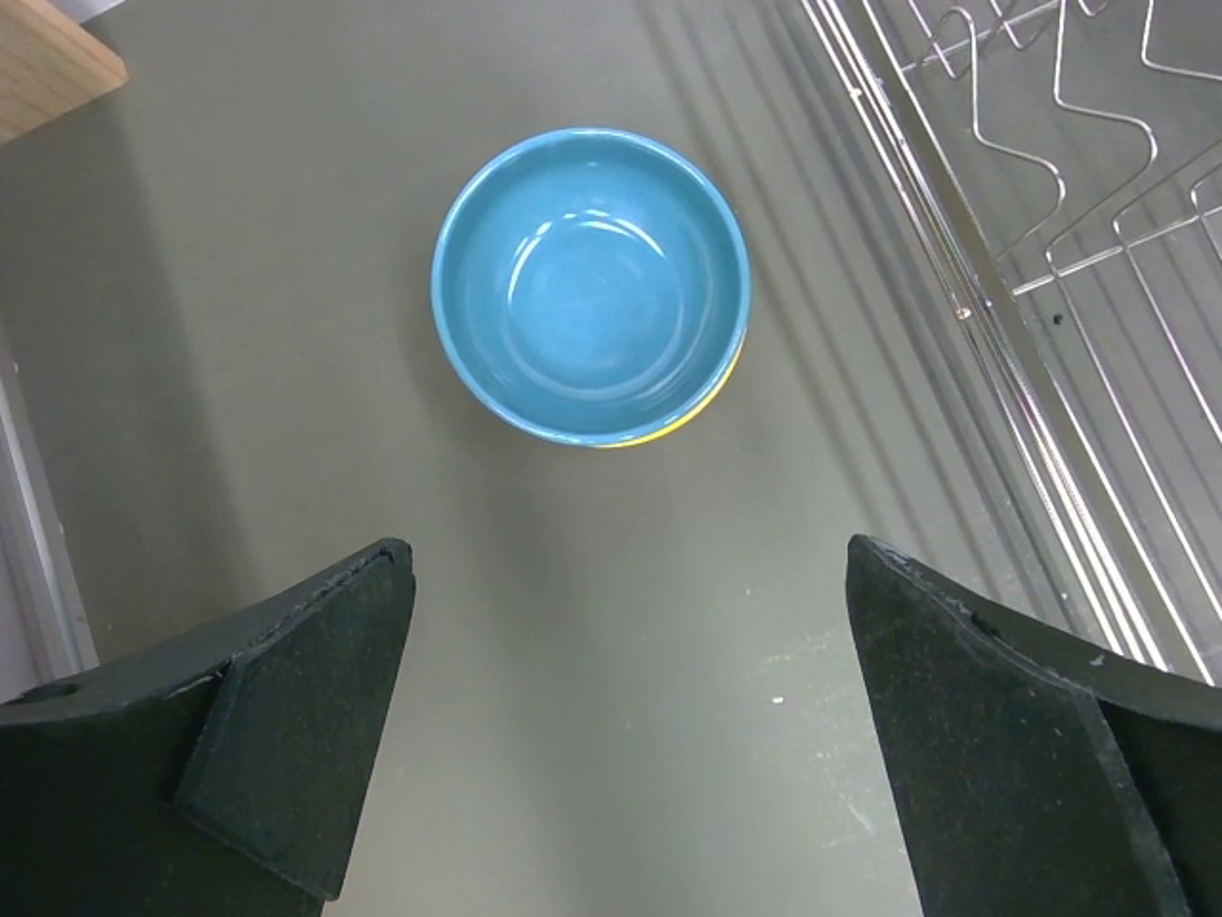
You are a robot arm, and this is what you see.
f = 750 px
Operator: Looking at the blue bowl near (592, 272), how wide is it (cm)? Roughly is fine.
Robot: around 12 centimeters
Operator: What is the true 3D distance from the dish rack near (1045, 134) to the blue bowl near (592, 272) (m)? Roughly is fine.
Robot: around 0.22 meters
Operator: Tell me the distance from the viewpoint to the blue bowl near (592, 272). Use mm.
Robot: around 313 millimeters
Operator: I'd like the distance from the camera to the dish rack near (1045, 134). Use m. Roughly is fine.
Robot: around 0.33 meters
